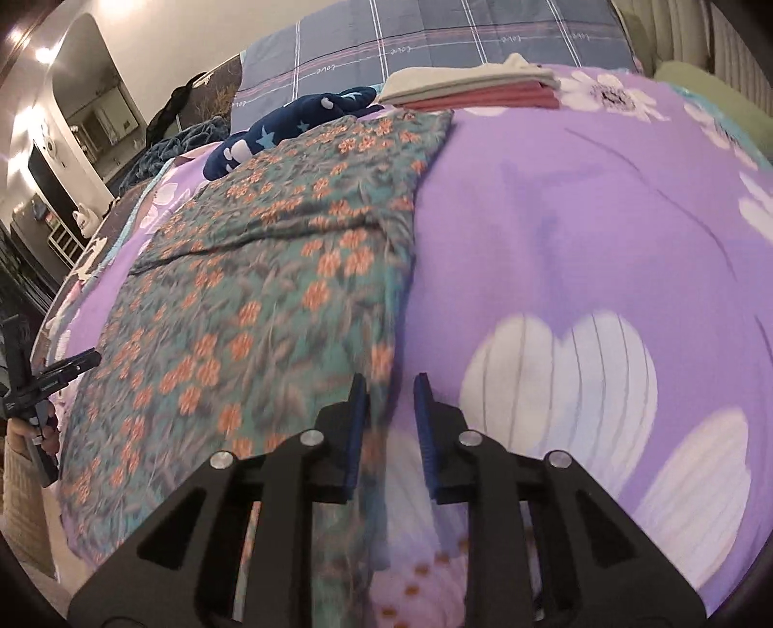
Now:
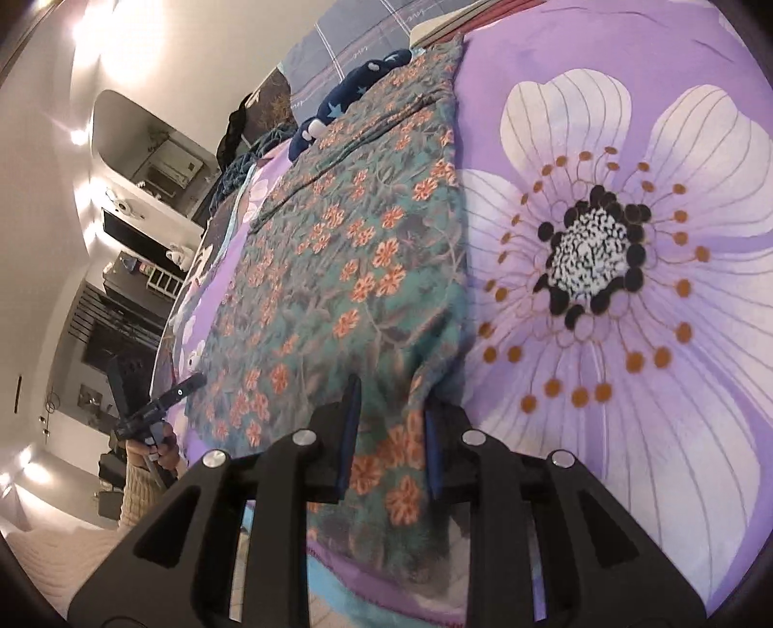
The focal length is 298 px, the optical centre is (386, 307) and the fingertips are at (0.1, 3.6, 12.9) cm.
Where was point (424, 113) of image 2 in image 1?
[361, 250]
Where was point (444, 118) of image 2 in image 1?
[387, 292]
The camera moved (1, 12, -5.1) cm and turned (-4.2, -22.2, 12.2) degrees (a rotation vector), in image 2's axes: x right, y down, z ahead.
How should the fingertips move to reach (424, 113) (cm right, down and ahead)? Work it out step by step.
Match in image 1: (361, 250)
Lens distortion: too large to triangulate
Estimated depth ~ 21.8 cm
Right of the camera ~ 3.4 cm
Down from the camera ~ -16.9 cm
From the fingertips = (right, down, depth) - fingertips = (3.4, -16.9, 21.8) - (0.1, 3.6, 12.9) = (3.3, -20.5, 8.9) cm
Between the fingers? no
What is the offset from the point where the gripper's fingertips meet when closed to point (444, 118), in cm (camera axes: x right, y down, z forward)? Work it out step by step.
Match in image 1: (387, 292)
Lens distortion: too large to triangulate
Estimated depth ~ 18.3 cm
Right of the camera ~ 4.2 cm
Down from the camera ~ -13.8 cm
From the fingertips = (right, down, depth) - fingertips = (4.2, -13.8, 18.3) - (0.1, 3.6, 12.9) = (4.1, -17.4, 5.4) cm
Between the fingers? no
